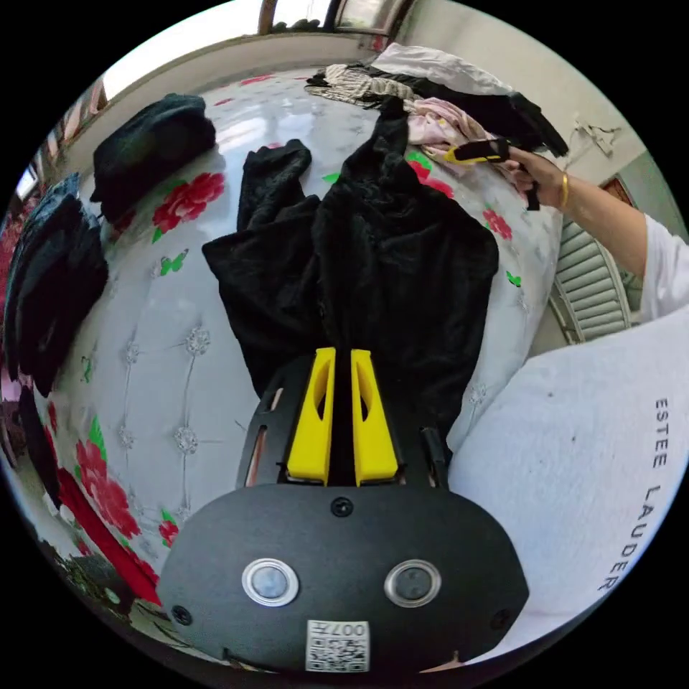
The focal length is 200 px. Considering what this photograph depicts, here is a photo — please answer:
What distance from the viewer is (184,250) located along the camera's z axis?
0.748ft

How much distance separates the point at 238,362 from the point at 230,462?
0.413ft

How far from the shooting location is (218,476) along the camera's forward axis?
19.6 cm

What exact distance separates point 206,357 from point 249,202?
247 mm

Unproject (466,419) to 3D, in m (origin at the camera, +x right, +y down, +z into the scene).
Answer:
(0.165, 0.095, 0.240)

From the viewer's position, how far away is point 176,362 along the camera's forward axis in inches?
8.17

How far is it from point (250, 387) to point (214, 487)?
15.1cm

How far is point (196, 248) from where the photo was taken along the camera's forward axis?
231mm

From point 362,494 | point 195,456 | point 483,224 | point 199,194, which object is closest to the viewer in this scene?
point 362,494

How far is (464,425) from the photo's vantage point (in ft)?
0.783

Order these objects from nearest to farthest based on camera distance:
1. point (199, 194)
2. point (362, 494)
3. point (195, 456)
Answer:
point (362, 494) → point (195, 456) → point (199, 194)

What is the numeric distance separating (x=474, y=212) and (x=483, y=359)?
0.310m

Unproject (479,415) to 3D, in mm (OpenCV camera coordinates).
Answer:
(190, 93, 245)

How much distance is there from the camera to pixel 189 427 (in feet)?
0.653

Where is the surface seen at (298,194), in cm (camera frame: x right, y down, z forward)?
(-7.7, -25.2, 26.3)

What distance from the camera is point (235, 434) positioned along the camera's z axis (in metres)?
0.207

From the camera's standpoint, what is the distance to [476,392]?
248 mm

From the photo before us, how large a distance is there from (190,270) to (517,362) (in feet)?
1.762

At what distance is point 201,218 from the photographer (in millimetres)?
239

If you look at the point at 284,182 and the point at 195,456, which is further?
the point at 284,182

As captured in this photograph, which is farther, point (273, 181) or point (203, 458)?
point (273, 181)

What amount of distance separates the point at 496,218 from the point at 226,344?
57.7cm
